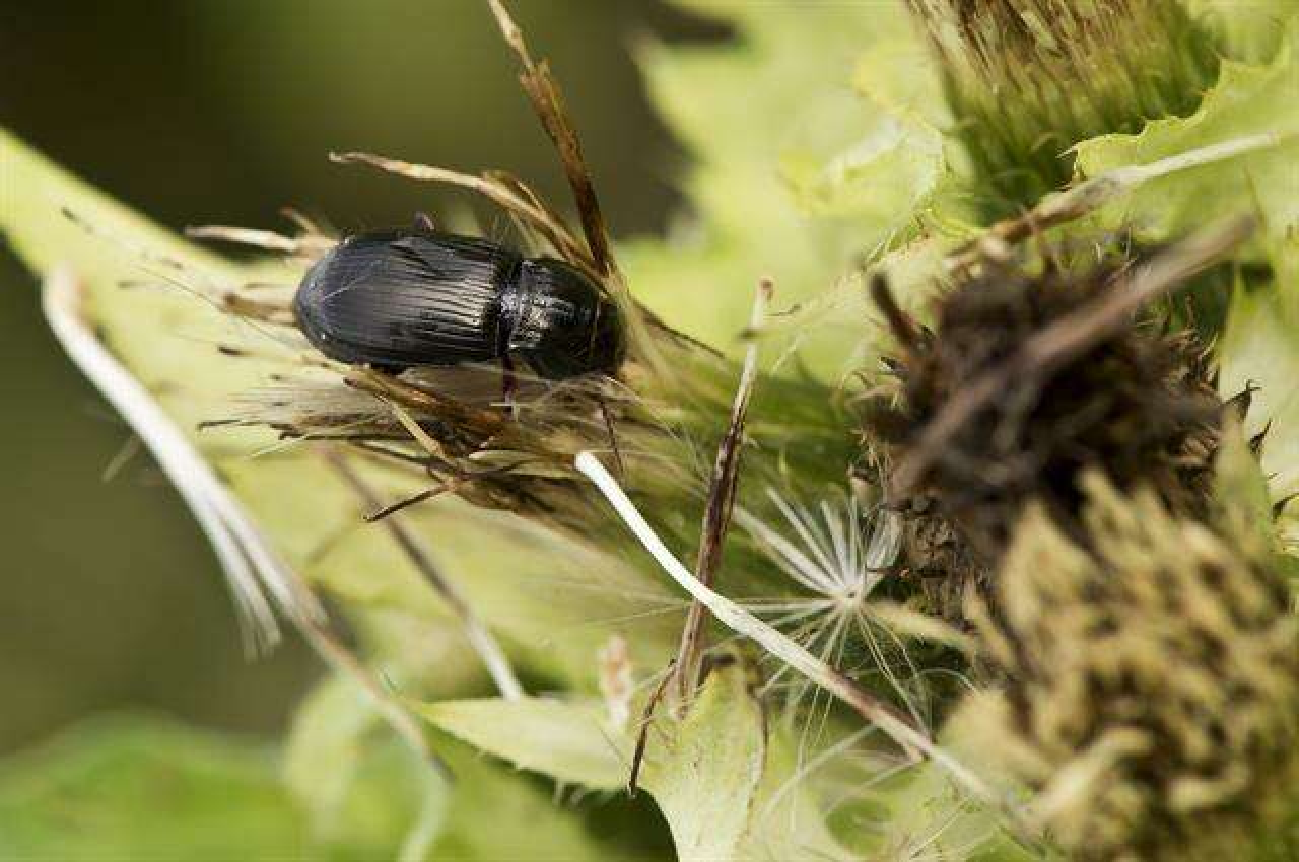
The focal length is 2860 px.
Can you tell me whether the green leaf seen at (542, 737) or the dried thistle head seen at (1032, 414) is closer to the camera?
The dried thistle head.
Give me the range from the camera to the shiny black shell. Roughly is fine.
~5 inches.
